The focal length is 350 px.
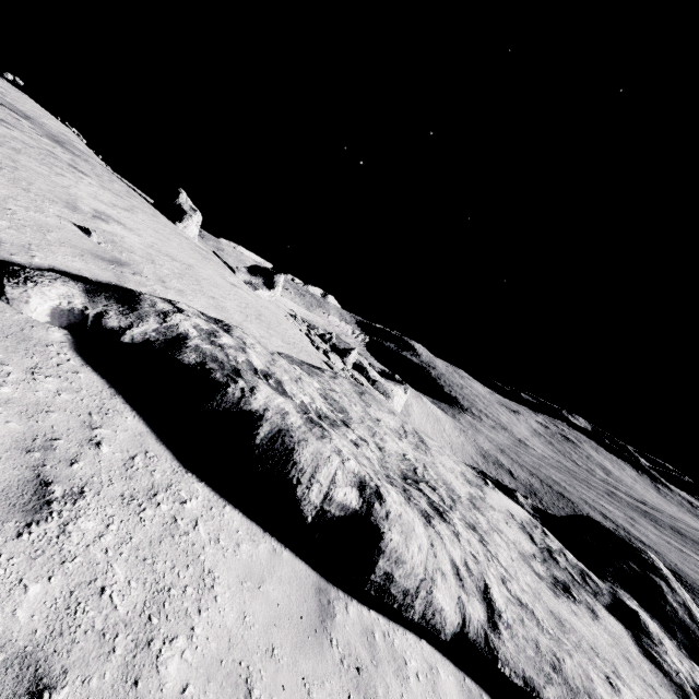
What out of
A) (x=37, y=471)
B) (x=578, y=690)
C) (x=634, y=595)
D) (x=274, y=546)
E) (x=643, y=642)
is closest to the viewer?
(x=37, y=471)

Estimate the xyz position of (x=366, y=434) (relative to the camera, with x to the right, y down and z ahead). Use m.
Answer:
(0.48, 2.38, 9.83)

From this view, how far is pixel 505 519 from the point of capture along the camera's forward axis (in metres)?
11.2

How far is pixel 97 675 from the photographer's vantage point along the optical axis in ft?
7.42

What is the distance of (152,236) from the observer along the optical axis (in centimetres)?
1327

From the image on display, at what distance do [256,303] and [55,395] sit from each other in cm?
1611

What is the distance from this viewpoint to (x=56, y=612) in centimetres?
237

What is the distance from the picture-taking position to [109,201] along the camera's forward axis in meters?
12.9

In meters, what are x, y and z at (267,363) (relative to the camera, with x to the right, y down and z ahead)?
(-1.75, 0.29, 7.42)

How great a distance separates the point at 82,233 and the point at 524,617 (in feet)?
40.4

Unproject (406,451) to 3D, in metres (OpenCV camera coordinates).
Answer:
(1.77, 3.15, 10.80)

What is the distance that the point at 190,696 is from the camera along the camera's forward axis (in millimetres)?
2508

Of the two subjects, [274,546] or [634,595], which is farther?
[634,595]

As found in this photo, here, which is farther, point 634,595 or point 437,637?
point 634,595

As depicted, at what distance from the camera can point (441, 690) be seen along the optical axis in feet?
14.2

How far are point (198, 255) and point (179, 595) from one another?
17589mm

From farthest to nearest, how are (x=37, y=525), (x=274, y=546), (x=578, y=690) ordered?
(x=578, y=690) → (x=274, y=546) → (x=37, y=525)

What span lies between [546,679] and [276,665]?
16.1 ft

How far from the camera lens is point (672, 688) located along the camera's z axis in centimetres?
834

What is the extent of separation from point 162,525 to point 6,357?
252 centimetres

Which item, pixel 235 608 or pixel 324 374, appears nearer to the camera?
pixel 235 608

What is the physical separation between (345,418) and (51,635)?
7.83 metres

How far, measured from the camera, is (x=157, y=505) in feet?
11.9
